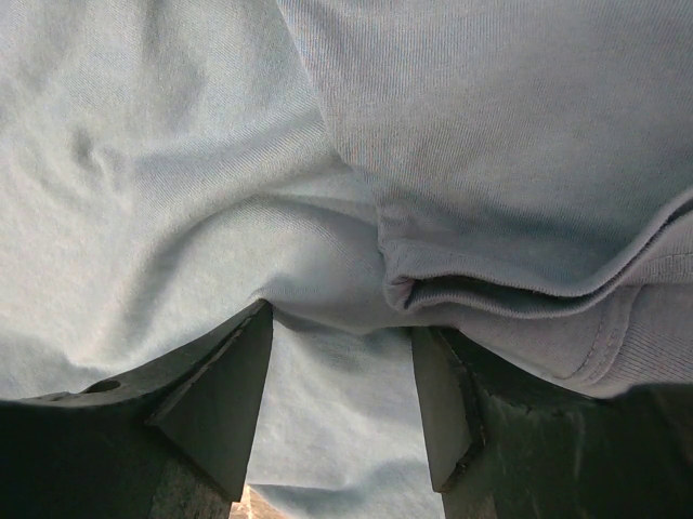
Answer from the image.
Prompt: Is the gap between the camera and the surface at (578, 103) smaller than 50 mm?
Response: No.

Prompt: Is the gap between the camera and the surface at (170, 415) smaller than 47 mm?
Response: No.

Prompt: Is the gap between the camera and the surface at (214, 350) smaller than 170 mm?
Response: Yes.

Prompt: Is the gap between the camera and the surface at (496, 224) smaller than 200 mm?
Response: Yes.

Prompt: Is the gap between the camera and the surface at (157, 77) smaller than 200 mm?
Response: Yes.

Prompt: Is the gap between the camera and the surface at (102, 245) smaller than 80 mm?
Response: No.

